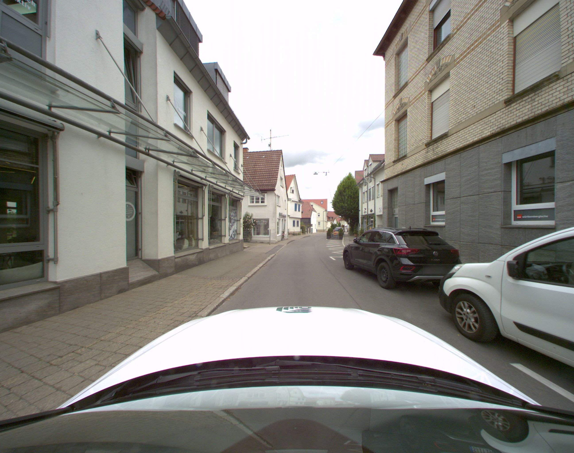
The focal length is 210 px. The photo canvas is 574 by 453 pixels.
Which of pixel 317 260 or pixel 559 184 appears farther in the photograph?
pixel 317 260

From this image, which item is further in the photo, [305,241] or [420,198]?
[305,241]

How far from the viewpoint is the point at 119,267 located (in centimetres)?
468

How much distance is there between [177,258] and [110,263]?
2313 millimetres

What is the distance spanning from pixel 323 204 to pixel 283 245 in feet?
204

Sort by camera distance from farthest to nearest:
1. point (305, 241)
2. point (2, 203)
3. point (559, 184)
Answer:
point (305, 241), point (559, 184), point (2, 203)

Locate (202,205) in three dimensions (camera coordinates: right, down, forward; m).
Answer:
(-3.52, -0.77, 8.49)

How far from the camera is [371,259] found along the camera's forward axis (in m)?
6.26

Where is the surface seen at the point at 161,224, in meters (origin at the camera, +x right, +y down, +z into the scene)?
(-3.65, -0.01, 6.05)

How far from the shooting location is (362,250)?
6.79m

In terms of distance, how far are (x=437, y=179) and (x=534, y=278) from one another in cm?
670

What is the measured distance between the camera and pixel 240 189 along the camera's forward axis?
13.0 m

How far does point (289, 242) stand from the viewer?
21272mm

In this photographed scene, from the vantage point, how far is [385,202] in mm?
12041

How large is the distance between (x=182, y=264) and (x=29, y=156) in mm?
4367

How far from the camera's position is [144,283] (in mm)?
5317

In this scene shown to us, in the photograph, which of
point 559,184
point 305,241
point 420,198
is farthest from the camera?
point 305,241

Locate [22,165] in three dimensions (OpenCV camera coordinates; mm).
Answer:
(-4127, -905, 3301)

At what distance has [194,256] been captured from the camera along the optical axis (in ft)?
25.3

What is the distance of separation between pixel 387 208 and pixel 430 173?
3.55 m

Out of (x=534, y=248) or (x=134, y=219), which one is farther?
(x=134, y=219)

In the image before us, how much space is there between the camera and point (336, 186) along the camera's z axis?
36.9 meters

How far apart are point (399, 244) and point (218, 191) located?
755cm
